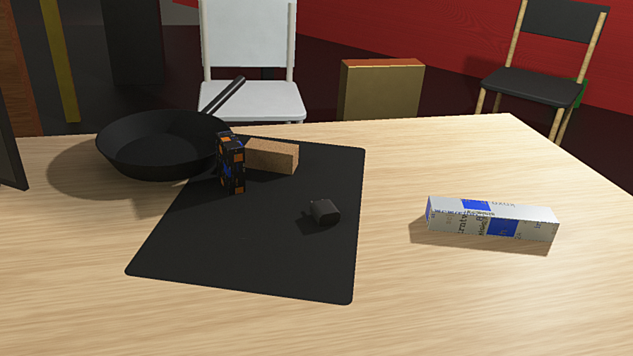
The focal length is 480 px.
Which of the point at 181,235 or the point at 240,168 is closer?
the point at 181,235

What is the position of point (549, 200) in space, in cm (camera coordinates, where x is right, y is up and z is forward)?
(41.4, -4.0, 85.0)

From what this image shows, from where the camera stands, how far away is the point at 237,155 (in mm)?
769

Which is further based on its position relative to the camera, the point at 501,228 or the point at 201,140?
the point at 201,140

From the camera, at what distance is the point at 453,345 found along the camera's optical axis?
557 mm

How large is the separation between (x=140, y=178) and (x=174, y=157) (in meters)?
0.094

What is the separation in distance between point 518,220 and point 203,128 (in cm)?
61.4

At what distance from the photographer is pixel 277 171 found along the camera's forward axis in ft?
2.861

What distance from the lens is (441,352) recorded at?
21.55 inches

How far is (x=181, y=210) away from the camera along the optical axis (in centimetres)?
75.4

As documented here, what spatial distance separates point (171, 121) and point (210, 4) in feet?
4.082

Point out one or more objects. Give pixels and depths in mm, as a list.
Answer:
- pan (165,140): 948 mm
- box (230,162): 769 mm
- charger (325,212): 730 mm

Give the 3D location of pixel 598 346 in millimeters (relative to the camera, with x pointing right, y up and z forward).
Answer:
(336, -200, 569)

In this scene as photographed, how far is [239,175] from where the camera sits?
790 millimetres

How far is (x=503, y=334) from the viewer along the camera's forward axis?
1.888 ft

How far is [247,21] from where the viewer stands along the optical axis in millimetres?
2104

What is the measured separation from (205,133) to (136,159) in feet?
0.495

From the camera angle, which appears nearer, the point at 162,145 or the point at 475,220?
the point at 475,220
